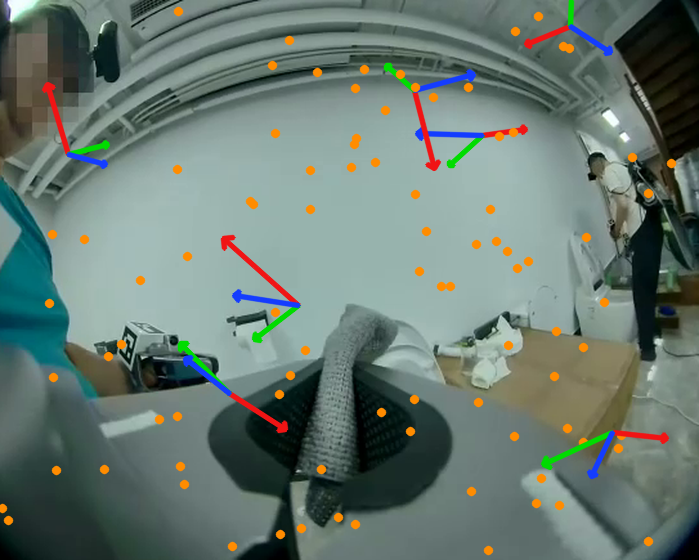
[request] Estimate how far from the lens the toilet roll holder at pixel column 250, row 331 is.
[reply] roughly 774 millimeters
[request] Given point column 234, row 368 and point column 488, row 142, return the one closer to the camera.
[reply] point column 234, row 368
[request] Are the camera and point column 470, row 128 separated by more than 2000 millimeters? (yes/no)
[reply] no
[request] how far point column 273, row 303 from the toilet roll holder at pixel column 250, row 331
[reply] roughly 174 millimeters
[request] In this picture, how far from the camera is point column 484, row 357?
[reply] roughly 704 millimeters
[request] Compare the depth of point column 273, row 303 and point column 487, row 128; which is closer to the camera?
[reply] point column 273, row 303
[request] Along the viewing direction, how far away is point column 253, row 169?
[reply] roughly 900 millimeters
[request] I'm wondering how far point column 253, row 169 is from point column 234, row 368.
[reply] roughly 1058 millimeters
